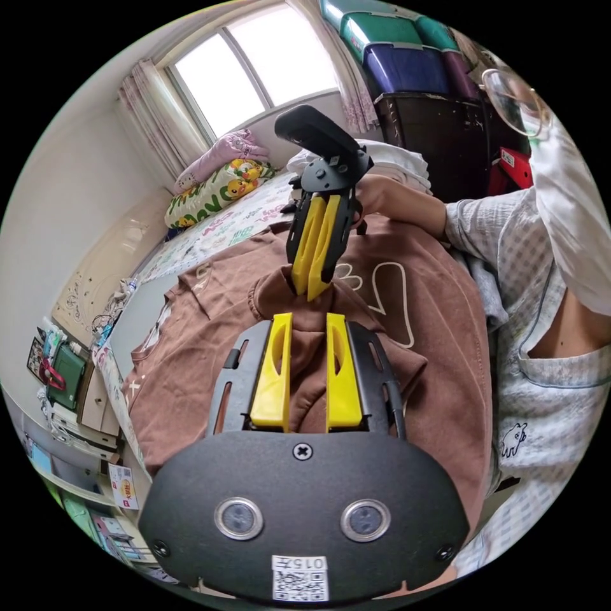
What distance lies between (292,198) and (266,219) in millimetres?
155

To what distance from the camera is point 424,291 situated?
0.22 metres

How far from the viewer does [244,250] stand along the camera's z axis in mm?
496

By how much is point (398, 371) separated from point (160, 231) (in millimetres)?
2902

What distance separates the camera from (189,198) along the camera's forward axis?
131.3cm

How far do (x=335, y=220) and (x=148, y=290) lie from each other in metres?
1.21

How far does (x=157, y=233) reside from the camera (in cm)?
177.1

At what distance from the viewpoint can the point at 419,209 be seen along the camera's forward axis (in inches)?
11.41

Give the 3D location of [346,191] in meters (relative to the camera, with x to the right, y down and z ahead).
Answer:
(0.046, -0.139, 0.177)

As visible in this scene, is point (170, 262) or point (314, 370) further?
point (170, 262)

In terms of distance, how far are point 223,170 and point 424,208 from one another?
1.58m

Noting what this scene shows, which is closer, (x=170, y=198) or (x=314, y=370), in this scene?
(x=314, y=370)

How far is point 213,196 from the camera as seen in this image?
1.22 metres

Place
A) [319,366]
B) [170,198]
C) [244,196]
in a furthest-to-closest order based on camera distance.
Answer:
[170,198] → [244,196] → [319,366]

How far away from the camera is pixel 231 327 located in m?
0.32

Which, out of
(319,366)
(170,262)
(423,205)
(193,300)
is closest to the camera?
(319,366)

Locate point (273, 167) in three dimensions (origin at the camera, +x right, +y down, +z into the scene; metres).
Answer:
(-0.358, -1.547, 1.541)

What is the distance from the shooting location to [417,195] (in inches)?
10.81

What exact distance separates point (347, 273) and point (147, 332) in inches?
28.95

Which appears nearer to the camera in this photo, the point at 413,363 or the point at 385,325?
the point at 413,363

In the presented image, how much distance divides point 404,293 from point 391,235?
15.1 centimetres

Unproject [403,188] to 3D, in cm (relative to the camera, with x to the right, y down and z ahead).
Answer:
(18.1, -23.2, 26.0)

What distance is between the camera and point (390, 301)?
0.769 ft
